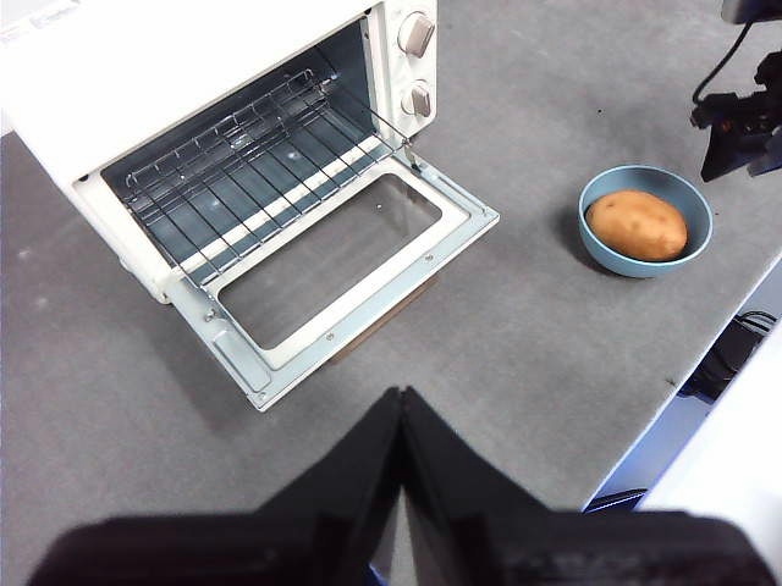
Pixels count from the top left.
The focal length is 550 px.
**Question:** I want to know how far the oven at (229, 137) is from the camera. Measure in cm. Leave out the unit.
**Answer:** 62.5

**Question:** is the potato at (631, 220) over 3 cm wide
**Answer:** yes

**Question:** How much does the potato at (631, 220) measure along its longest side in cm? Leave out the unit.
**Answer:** 9.1

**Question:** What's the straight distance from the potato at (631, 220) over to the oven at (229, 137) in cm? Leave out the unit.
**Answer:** 43.5

